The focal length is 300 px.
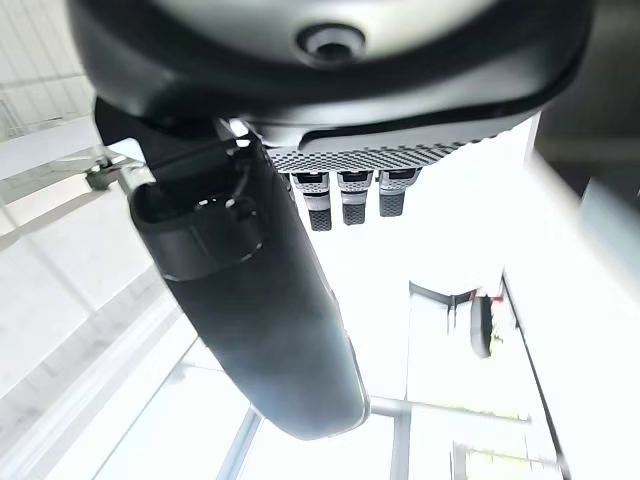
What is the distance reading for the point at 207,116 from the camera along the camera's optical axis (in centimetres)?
5.2

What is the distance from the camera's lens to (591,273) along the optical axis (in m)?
0.218

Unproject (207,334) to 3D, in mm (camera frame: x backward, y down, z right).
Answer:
(-68, 19, -25)

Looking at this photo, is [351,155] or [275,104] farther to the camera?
[351,155]

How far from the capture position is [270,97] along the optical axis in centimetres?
4.9

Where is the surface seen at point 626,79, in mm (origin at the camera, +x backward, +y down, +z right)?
(-228, -132, 239)

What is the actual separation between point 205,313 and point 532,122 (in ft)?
1.208

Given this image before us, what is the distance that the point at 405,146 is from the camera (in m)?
0.068

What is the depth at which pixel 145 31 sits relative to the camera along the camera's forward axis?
41mm

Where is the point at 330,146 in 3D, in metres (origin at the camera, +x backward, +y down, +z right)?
(-0.068, -0.023, 0.003)

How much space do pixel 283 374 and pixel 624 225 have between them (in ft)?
0.859

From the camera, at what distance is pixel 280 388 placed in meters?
0.077

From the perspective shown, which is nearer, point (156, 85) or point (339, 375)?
point (156, 85)

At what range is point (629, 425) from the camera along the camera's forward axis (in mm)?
180

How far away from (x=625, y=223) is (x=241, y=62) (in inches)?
10.96

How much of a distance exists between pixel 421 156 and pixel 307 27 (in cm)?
4.6

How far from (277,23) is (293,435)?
0.099 meters

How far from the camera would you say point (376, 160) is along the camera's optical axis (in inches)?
3.22

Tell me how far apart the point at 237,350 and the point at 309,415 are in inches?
1.22

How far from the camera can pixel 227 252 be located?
5.9 centimetres

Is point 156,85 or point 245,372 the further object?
point 245,372
